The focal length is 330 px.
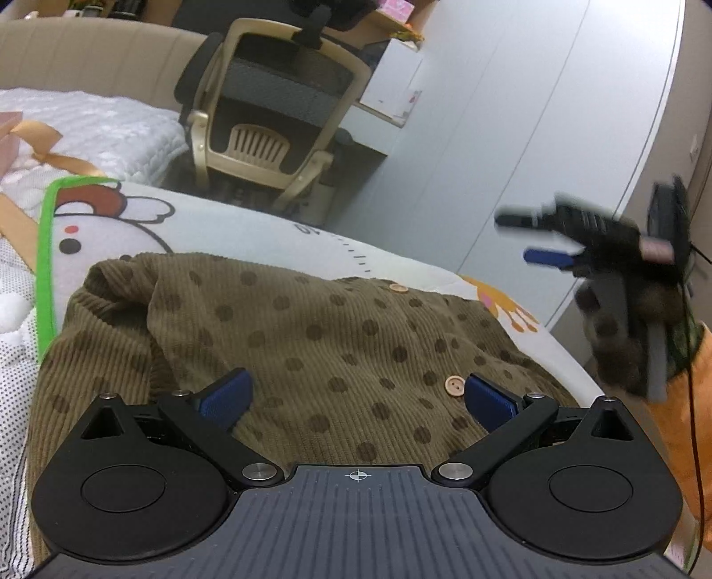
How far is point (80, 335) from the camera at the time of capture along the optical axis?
11.1 cm

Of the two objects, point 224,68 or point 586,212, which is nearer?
point 586,212

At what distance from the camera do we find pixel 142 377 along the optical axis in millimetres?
123

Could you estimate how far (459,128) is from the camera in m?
1.138

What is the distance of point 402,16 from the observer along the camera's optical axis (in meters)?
1.391

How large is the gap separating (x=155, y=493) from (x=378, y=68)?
176.7 centimetres

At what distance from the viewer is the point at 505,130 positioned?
3.099ft

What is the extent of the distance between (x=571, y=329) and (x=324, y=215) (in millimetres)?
1526

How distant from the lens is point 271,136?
37.54 inches

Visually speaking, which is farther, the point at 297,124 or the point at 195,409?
the point at 297,124

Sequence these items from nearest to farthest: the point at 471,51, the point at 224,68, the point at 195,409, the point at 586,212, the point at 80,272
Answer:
the point at 195,409
the point at 80,272
the point at 586,212
the point at 224,68
the point at 471,51

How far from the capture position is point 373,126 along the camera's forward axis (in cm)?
142.3

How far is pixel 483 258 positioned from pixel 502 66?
768 millimetres

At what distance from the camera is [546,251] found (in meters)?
0.309

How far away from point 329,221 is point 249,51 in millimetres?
1263

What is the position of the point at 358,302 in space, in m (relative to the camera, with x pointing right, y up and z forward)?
(-0.001, -0.004, 0.199)

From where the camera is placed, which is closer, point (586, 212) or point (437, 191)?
point (586, 212)

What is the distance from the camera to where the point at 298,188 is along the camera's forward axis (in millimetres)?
1020

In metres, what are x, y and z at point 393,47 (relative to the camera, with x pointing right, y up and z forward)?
(0.171, 1.238, 1.324)

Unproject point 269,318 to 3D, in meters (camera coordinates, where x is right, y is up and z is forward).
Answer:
(-0.046, -0.012, 0.166)

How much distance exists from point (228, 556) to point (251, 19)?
1.072 meters

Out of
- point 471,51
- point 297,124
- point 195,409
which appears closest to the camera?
point 195,409

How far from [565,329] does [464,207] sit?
533mm
